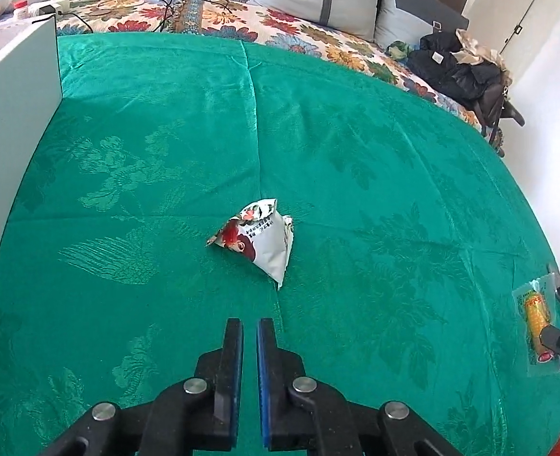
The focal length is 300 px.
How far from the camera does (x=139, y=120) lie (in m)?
0.246

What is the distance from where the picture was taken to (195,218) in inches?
8.09

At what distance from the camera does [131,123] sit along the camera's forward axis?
0.241 metres

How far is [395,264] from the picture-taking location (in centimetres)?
24.8

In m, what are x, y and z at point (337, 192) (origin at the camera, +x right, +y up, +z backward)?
(0.055, 0.034, -0.274)

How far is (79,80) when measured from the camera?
0.259 metres

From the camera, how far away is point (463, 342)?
0.227 m

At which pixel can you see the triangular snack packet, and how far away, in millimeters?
(257, 244), 175 millimeters

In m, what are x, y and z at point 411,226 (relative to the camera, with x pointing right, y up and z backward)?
(0.137, 0.004, -0.287)

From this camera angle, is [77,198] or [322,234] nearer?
[77,198]

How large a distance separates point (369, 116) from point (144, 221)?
34.7 centimetres

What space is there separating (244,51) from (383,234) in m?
0.351

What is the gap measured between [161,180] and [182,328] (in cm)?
11.7

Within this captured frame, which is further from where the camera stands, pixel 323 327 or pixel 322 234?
pixel 322 234

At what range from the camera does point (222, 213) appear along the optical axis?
0.707ft

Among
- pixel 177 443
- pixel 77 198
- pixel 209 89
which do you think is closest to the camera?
pixel 177 443

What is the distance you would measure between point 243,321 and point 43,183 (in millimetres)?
187

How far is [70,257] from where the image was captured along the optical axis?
0.512 ft
